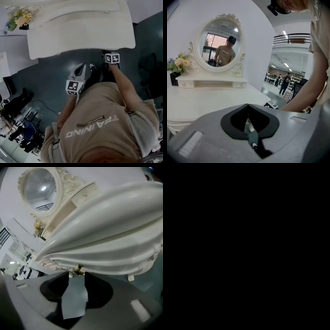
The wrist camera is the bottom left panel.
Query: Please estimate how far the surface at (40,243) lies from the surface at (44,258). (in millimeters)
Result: About 1053 millimeters apart.
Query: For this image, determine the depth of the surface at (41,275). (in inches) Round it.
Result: I'd estimate 63 inches.
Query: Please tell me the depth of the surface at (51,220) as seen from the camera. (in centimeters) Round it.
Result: 33 centimeters from the camera.
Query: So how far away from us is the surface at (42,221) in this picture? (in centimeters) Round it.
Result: It's roughly 44 centimeters from the lens.
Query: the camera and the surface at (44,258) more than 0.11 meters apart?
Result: Yes
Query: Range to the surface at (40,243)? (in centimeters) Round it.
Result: Close to 95 centimeters.
